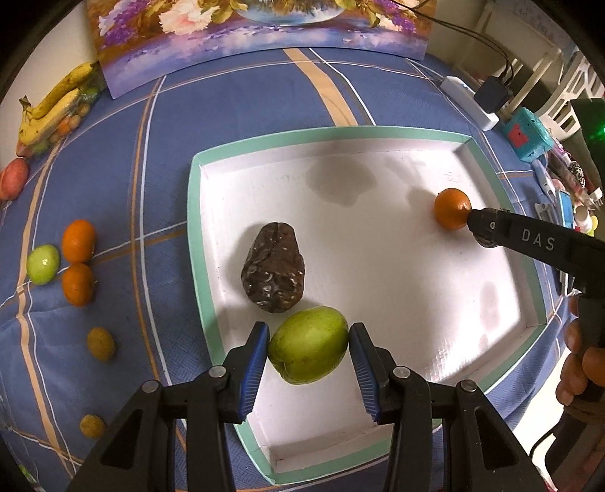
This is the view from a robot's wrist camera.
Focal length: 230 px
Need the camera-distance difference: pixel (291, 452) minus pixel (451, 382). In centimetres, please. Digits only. -2.1
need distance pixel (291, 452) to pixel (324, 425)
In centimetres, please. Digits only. 3.2
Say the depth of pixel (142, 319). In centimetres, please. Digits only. 13.6
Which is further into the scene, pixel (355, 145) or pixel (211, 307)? pixel (355, 145)
